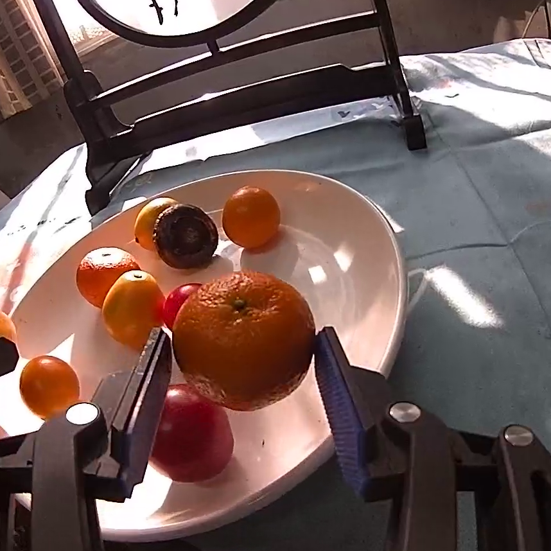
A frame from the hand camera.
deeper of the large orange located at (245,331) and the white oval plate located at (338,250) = white oval plate
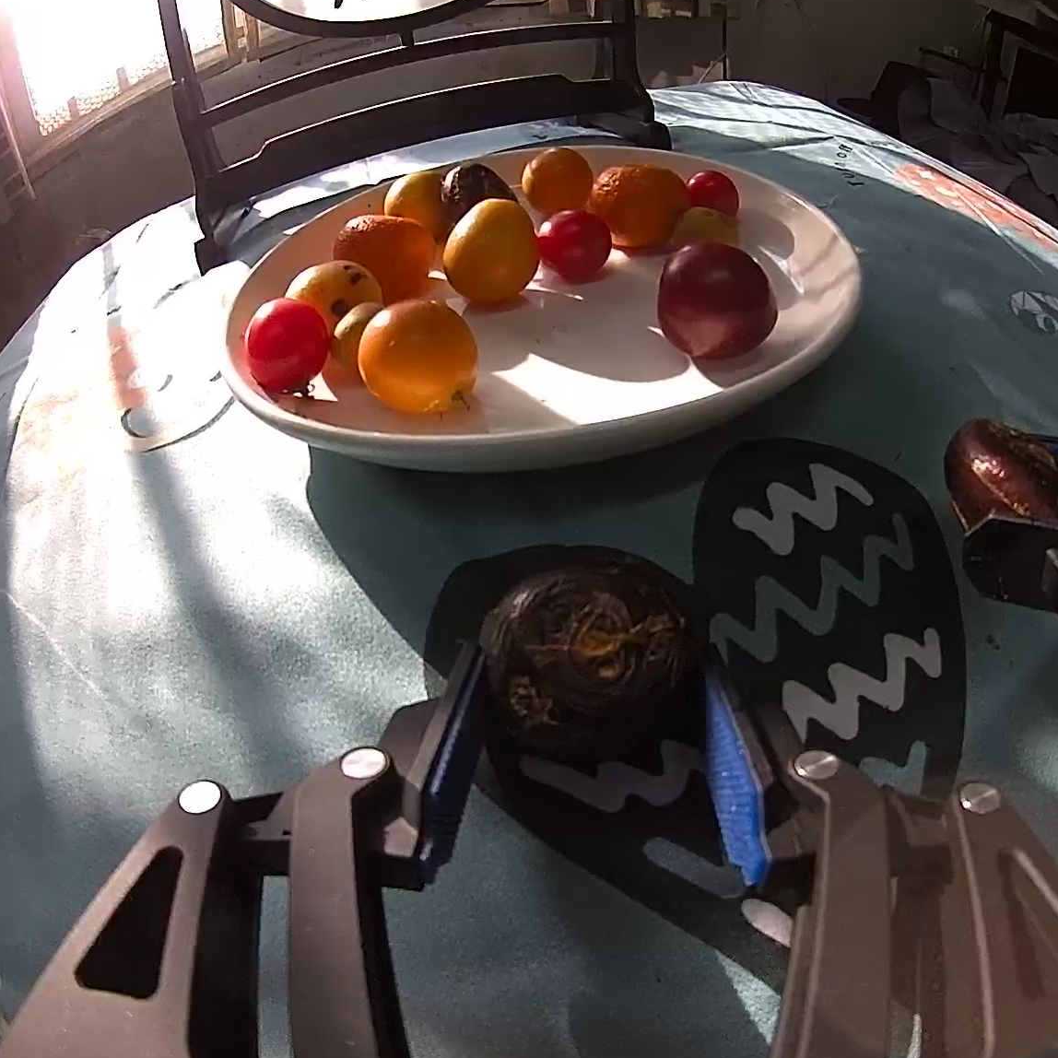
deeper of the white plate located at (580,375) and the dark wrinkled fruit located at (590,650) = white plate
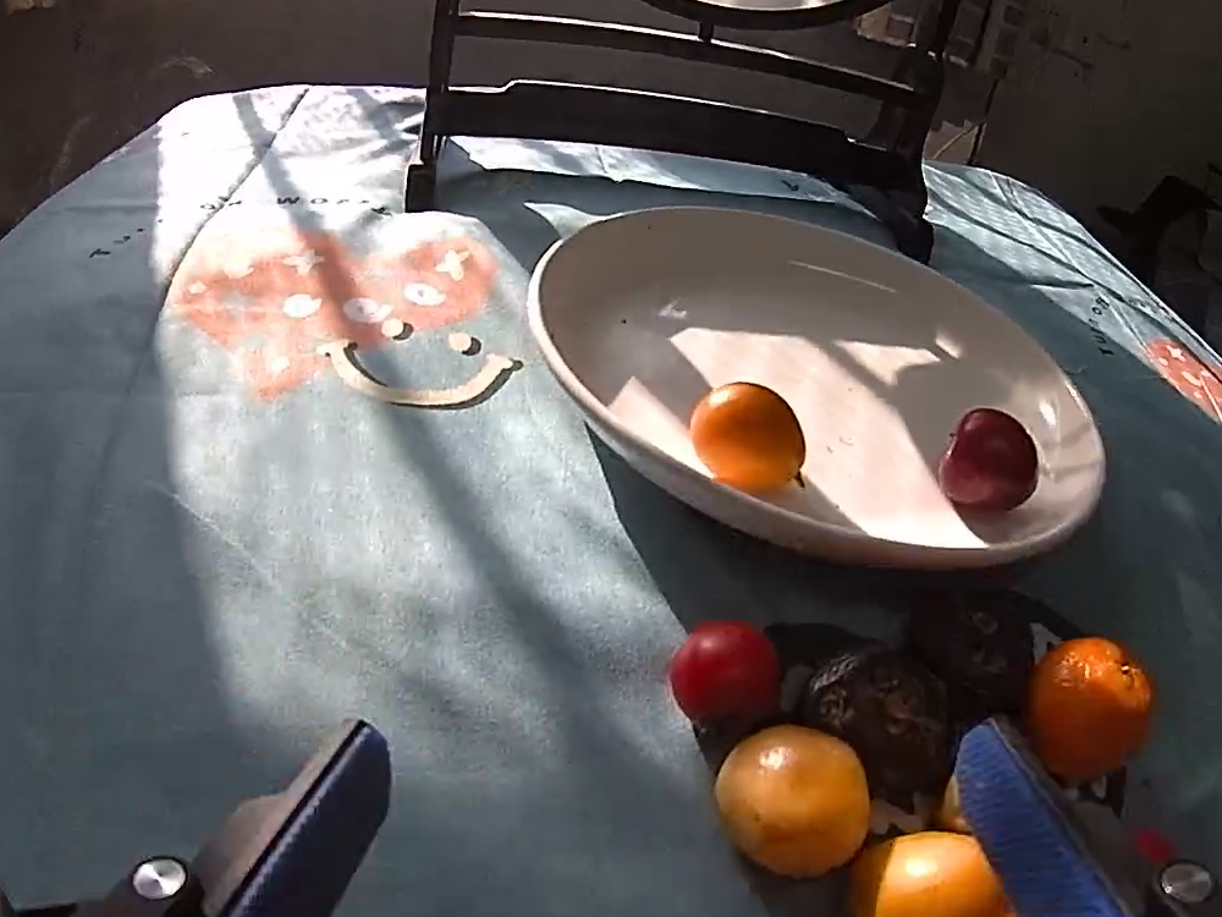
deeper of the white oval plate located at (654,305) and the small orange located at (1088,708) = white oval plate
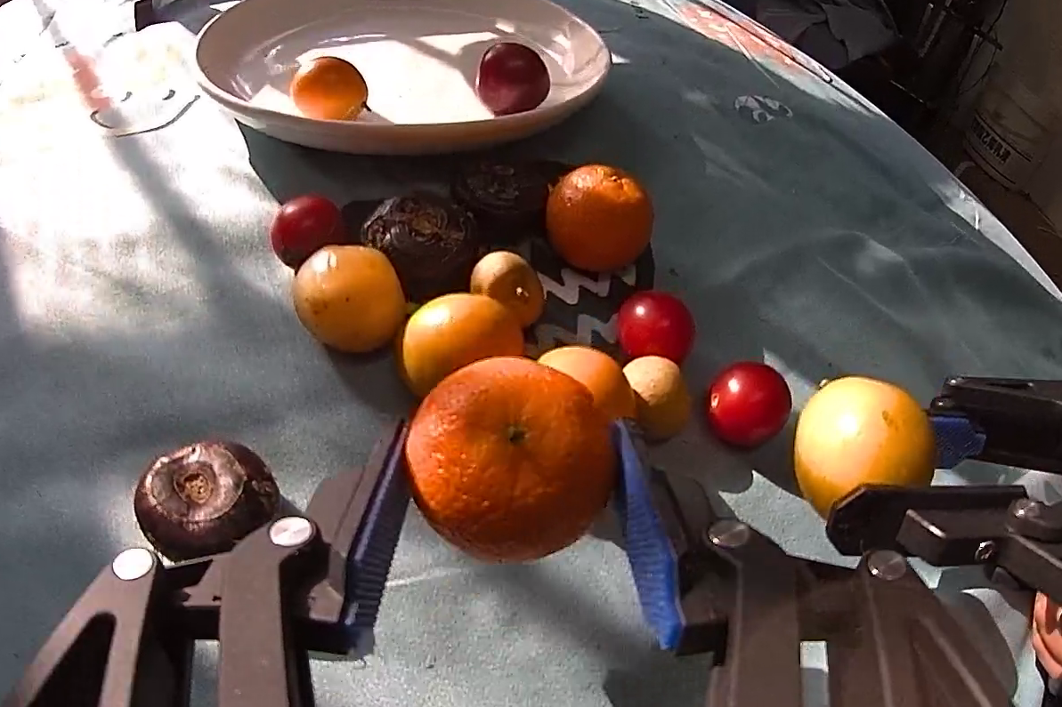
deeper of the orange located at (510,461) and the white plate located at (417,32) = white plate
